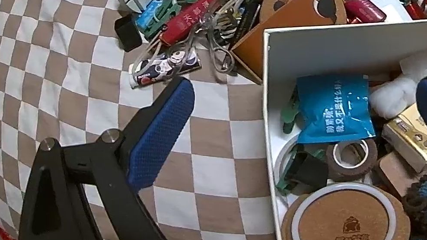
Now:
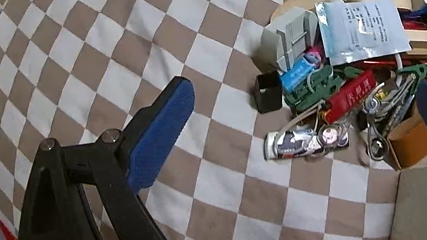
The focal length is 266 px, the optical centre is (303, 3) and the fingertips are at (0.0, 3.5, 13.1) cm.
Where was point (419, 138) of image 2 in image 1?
[257, 44]
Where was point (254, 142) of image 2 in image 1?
[123, 76]
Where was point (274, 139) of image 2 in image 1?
[132, 68]
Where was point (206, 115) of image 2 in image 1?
[88, 62]
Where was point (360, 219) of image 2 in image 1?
[226, 138]
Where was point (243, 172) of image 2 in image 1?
[117, 102]
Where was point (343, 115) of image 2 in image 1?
[185, 35]
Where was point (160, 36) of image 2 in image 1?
[58, 15]
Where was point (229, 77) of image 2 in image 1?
[103, 30]
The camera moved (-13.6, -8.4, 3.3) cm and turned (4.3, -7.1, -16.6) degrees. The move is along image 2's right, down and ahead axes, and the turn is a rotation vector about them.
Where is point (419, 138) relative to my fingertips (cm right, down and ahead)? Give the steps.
In image 1: (257, 44)
Lens distortion: too large to triangulate
Estimated depth ≈ 22.1 cm
Right of the camera ≈ 11.5 cm
Down from the camera ≈ 13.4 cm
Offset = (right, down, depth) − fingertips = (11.5, 13.4, 22.1) − (0.0, 3.5, 13.1) = (11.5, 9.9, 9.0) cm
Between the fingers? no
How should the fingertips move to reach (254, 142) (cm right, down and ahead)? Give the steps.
In image 1: (123, 76)
Lens distortion: too large to triangulate
Estimated depth ≈ 21.4 cm
Right of the camera ≈ -4.4 cm
Down from the camera ≈ 12.6 cm
Offset = (right, down, depth) − fingertips = (-4.4, 12.6, 21.4) − (0.0, 3.5, 13.1) = (-4.4, 9.1, 8.3) cm
Between the fingers? no
